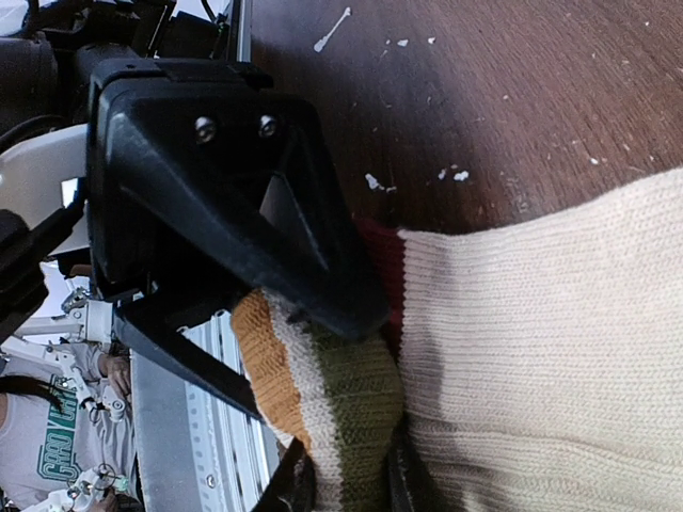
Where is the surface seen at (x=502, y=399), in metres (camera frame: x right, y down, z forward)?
(0.036, 0.034, 0.075)

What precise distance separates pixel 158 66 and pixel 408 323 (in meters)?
0.104

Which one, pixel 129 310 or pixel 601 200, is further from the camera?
pixel 129 310

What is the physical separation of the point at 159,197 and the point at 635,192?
104 millimetres

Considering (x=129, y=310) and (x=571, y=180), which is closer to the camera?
(x=571, y=180)

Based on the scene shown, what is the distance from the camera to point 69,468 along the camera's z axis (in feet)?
2.314

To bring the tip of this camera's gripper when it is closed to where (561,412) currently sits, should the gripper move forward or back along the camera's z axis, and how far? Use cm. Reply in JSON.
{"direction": "back", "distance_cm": 2.8}

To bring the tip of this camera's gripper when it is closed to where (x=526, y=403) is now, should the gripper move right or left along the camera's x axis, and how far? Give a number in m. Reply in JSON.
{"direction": "right", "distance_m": 0.039}

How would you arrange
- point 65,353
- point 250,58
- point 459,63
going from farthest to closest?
1. point 65,353
2. point 250,58
3. point 459,63

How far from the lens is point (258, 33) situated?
263 mm

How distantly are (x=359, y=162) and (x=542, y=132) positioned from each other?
2.80 inches

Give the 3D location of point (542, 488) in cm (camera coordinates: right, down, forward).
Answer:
(4.6, 5.4, 6.4)

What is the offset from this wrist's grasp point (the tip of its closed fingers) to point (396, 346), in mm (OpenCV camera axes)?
(12, -29, 7)

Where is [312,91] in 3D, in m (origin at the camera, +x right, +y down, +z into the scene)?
(-0.018, -0.083, 0.173)

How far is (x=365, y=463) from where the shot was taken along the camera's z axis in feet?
0.235

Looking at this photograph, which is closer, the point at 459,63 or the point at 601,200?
the point at 601,200

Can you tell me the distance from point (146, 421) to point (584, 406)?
1.763 feet

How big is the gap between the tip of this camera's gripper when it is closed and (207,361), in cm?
5.9

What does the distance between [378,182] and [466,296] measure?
0.180 feet

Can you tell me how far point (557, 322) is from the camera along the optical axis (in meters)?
0.069

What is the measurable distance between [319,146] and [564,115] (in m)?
0.069

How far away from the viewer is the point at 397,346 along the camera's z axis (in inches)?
3.89

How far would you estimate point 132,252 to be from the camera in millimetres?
106

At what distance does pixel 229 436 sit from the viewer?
195 mm

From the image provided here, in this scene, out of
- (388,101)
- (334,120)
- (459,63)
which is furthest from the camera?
(334,120)

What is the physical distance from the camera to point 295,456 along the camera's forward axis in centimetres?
7.7

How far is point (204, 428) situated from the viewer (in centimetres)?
22.4
